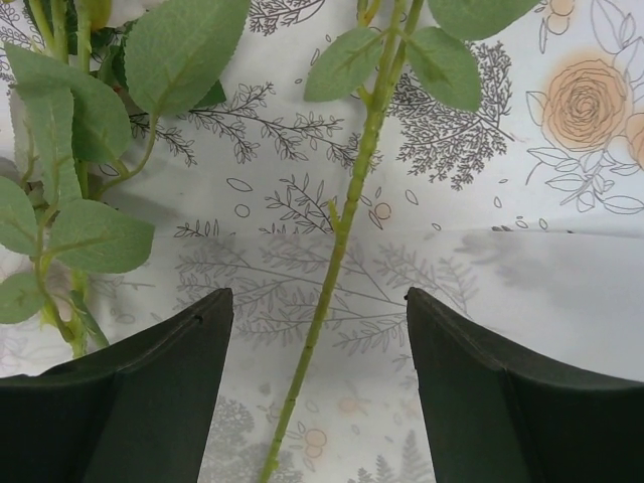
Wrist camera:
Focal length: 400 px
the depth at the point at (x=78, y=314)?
I'd say 6.1 inches.
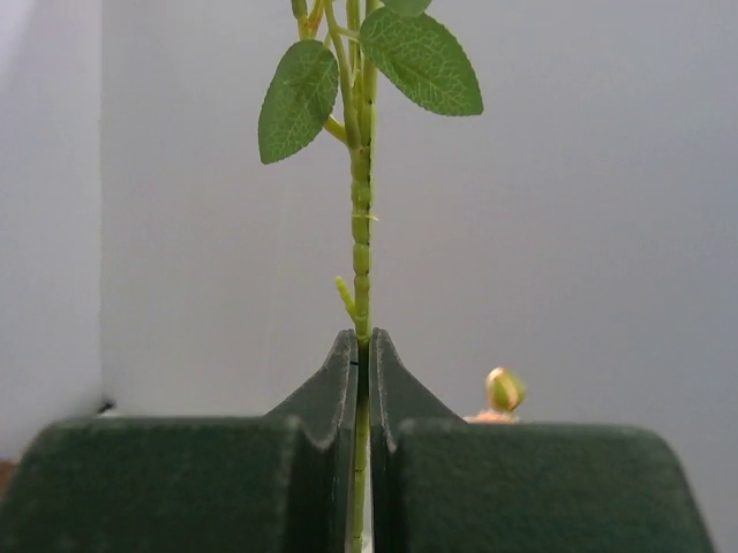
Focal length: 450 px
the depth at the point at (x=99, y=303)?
I'd say 35.0 inches.
